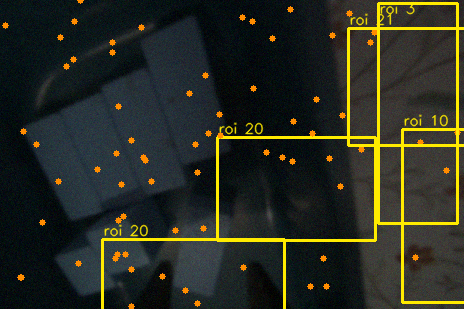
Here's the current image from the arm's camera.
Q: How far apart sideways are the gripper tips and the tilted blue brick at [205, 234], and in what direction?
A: I'd say 3 millimetres left.
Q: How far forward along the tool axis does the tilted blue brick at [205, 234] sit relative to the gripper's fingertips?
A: Still 20 millimetres.
